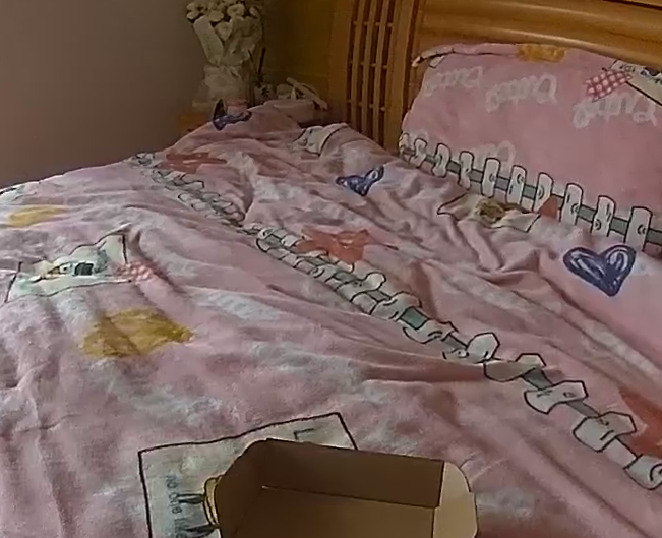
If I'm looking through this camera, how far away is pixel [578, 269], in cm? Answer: It's about 80.3 centimeters away.
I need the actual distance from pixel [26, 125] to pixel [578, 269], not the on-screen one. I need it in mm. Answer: Around 1653 millimeters.
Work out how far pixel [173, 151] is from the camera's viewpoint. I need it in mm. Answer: Estimated at 1491 millimeters.
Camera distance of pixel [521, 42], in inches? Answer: About 46.8 inches.
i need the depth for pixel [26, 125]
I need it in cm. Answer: Close to 176.6 centimeters.
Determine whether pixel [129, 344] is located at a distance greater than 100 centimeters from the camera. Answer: no
